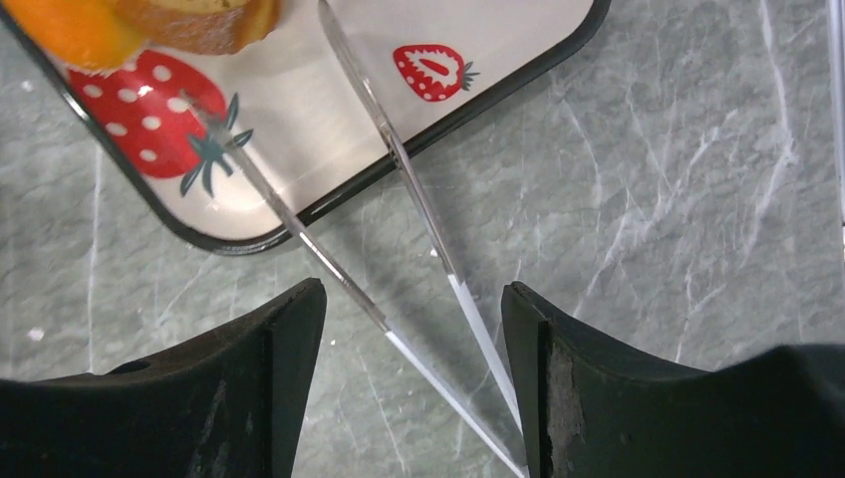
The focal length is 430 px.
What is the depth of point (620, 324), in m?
0.269
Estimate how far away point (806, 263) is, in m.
0.277
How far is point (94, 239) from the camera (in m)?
0.229
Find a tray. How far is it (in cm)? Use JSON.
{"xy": [479, 45], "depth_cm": 22.9}
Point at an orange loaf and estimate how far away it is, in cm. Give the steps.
Pixel: (203, 27)
Edges: (135, 27), (274, 27)
Span in the image = 274 - 135 = 139 px
True span ≈ 5.7 cm
Distance from the camera = focal length * true span / span in the image = 430 * 5.7 / 139 = 17.6 cm
